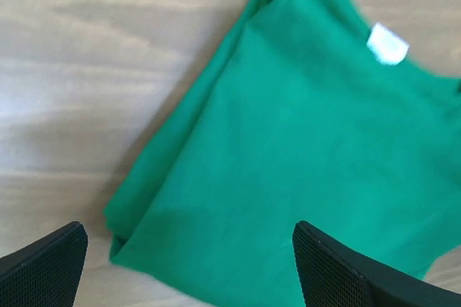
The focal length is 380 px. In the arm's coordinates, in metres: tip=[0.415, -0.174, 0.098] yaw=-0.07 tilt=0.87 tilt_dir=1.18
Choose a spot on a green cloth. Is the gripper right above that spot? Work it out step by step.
Green cloth: pixel (294, 129)
Going straight down, the gripper lands at: (147, 203)
Offset right in the picture ≈ 0.096 m
Offset up in the picture ≈ 0.044 m
Picture right, in the arm's axes = (cos(yaw), sin(yaw)) = (cos(-0.07), sin(-0.07)) = (0.998, -0.070)
Picture up, in the arm's axes = (-sin(yaw), cos(yaw)) = (0.070, 0.998)
Move = offset right · picture right + offset up · picture up = 0.096 · (0.998, -0.070) + 0.044 · (0.070, 0.998) = (0.099, 0.037) m
Goal = tip + move = (0.415, -0.174) + (0.099, 0.037) = (0.514, -0.137) m
Length of the move = √(0.099² + 0.037²) = 0.106 m
Lined up (within 0.02 m)? 0.106 ≥ 0.02, so no
